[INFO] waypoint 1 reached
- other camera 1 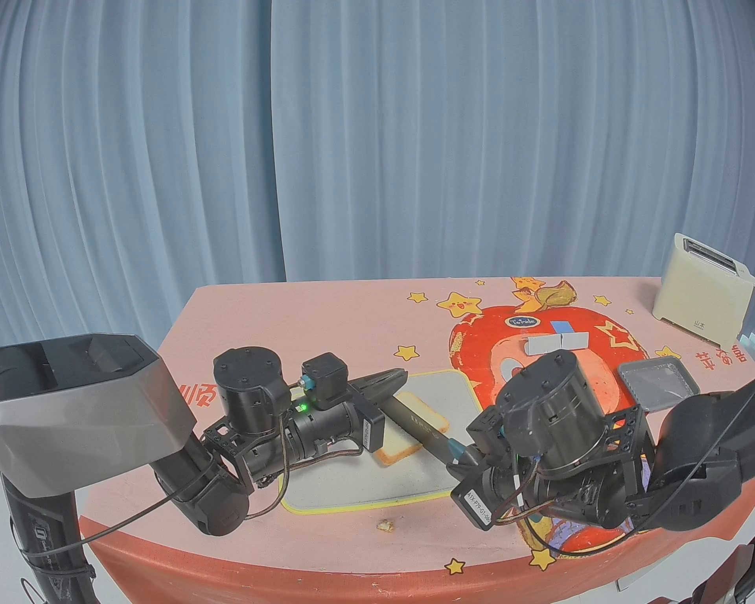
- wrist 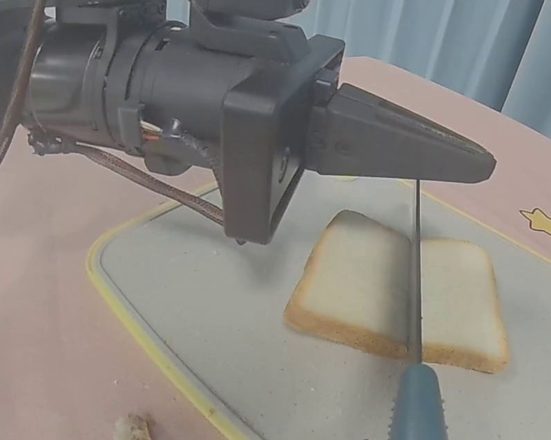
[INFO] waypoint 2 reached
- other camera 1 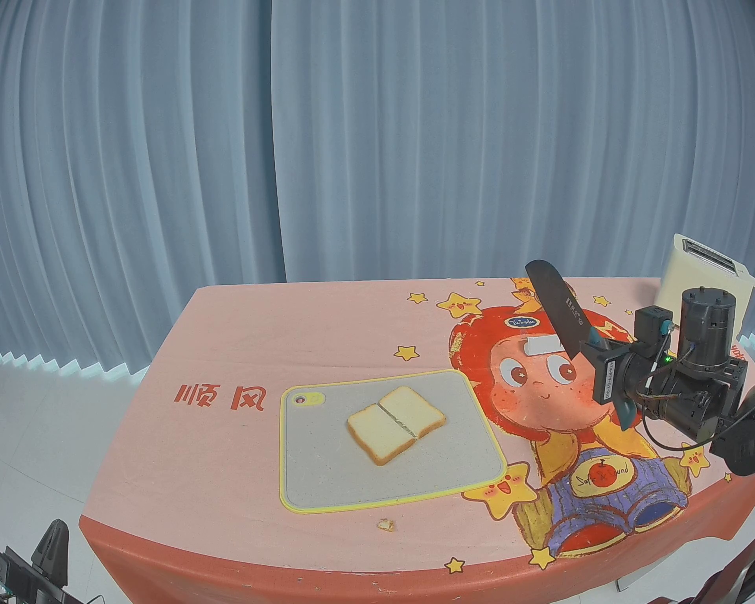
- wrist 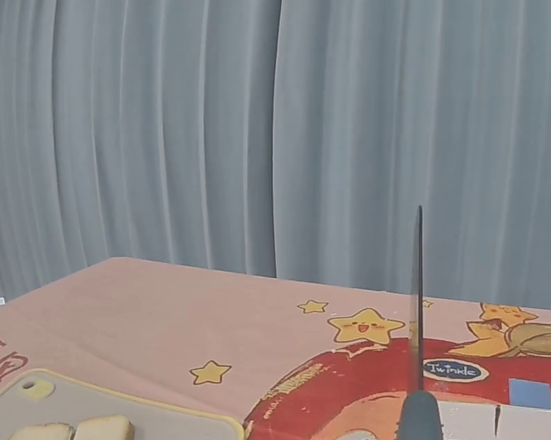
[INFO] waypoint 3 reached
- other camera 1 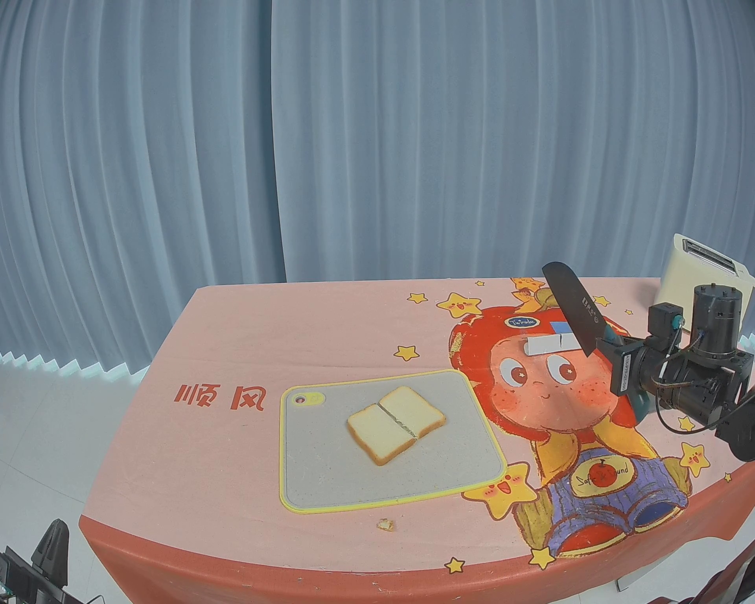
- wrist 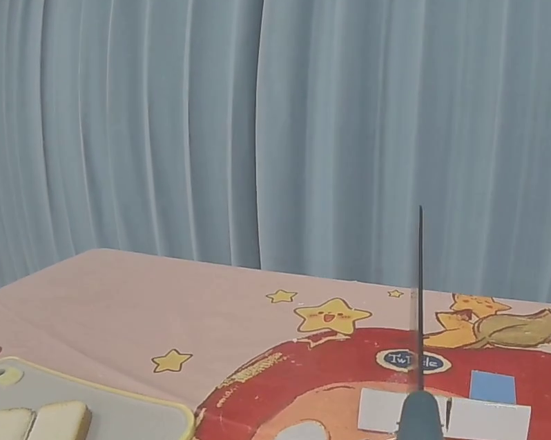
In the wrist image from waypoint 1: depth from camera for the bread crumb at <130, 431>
Around 126 mm.
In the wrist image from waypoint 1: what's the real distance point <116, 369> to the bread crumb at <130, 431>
Best guess: 30 mm.
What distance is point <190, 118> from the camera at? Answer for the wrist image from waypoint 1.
That's 132 mm.
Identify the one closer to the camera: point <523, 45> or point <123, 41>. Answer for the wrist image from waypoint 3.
Looks like point <523, 45>.
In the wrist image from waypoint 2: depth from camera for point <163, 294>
Estimated at 514 mm.
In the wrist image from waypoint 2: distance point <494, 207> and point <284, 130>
Somewhere around 590 mm.
